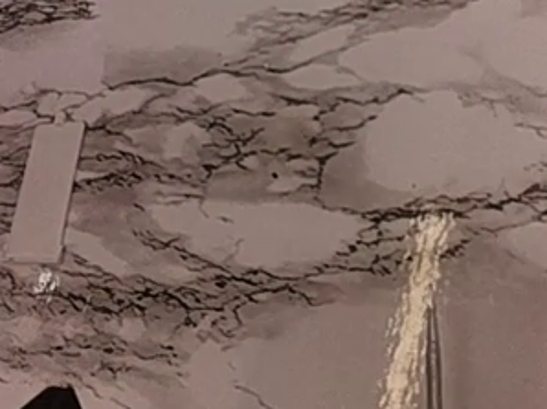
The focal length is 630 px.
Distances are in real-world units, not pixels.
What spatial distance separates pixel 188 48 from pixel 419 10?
0.097m

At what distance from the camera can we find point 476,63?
0.226 meters

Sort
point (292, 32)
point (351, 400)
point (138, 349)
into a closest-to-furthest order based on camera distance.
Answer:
point (351, 400) → point (138, 349) → point (292, 32)

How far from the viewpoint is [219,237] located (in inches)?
8.54

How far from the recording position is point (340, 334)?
19.4 centimetres

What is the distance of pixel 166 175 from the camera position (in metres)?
0.232

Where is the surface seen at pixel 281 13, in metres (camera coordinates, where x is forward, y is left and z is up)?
(0.256, -0.003, 0.079)

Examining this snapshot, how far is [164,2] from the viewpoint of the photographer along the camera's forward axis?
27.3cm

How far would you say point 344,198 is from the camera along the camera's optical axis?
0.703 feet

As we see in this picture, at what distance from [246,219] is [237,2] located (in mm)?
103

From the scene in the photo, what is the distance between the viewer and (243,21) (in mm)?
258

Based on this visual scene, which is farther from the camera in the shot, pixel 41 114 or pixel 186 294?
pixel 41 114

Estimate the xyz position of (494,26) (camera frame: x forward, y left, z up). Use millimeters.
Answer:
(233, -88, 69)

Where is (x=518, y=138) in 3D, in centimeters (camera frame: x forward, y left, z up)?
(21.0, -8.6, 2.2)

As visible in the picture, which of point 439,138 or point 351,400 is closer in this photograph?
point 351,400

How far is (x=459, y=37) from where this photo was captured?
233 millimetres

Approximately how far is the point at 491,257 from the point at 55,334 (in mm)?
149

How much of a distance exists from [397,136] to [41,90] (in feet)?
0.509

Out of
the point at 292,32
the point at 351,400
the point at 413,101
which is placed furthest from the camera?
the point at 292,32

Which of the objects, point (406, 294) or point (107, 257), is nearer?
point (406, 294)

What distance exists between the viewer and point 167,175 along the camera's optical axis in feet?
0.762

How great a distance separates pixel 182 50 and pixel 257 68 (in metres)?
0.036

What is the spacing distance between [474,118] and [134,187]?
12.7cm
